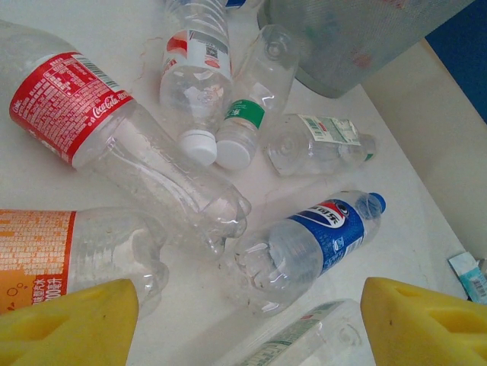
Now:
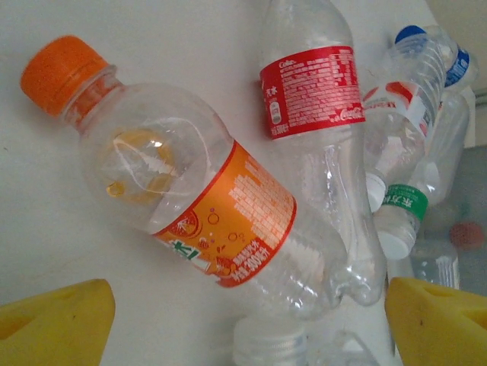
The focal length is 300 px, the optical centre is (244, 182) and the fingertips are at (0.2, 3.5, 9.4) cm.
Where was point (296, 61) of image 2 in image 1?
[21, 99]
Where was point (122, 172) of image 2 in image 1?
out of view
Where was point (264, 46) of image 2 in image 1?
out of view
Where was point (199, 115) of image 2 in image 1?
out of view
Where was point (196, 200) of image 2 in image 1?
out of view
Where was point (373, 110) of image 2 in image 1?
[164, 76]
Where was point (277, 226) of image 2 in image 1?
[52, 254]
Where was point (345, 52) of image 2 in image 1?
[57, 62]
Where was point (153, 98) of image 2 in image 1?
out of view
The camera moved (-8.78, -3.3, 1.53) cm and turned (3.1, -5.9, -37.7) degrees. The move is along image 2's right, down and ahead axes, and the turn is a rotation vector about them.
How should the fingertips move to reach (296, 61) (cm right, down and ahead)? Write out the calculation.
Match in image 1: (21, 99)
Lens distortion: small
Corrected for the turn = (21, 99) rotated by (-3.1, 5.9, 37.7) degrees = (151, 19)
Disparity in x = 151 − 296 = -145 px
Pixels from centre = 151 − 244 = -93 px
Depth = (focal length × move right − pixels from centre × move ahead) / disparity = (300 × (-8.78) − (-93) × 1.53) / (-145) = (-2634 − (-142.29)) / (-145) = -2491.71 / (-145) = 17.2 cm
Right of the camera = (x − centre x) × depth / focal length = (296 − 244) × 17.2 / 300 = 3.0 cm
Down from the camera = (y − centre y) × depth / focal length = (61 − 182) × 17.2 / 300 = -6.9 cm
From the fingertips = (right, down, depth) − fingertips = (3.0, -6.9, 17.2) − (0.2, 3.5, 9.4) = (2.8, -10.4, 7.8) cm
Between the fingers? no
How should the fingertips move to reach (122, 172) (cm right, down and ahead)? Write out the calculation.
Match in image 1: out of view, so can't triangulate
Estimated depth ≈ 10.2 cm
Right of the camera = (x − centre x) × depth / focal length = (122 − 244) × 10.2 / 300 = -4.1 cm
Down from the camera = (y − centre y) × depth / focal length = (172 − 182) × 10.2 / 300 = -0.3 cm
From the fingertips = (right, down, depth) − fingertips = (-4.1, -0.3, 10.2) − (0.2, 3.5, 9.4) = (-4.3, -3.8, 0.8) cm
Between the fingers? no
